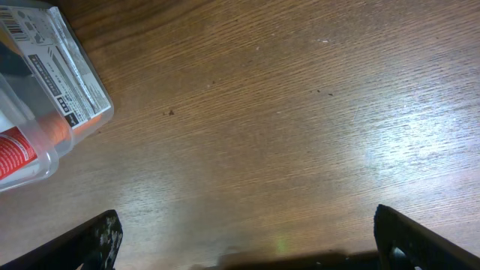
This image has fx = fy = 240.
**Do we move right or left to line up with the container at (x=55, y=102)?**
Left

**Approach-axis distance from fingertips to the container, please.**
Around 10.0 cm

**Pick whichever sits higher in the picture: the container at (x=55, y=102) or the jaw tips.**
The container at (x=55, y=102)

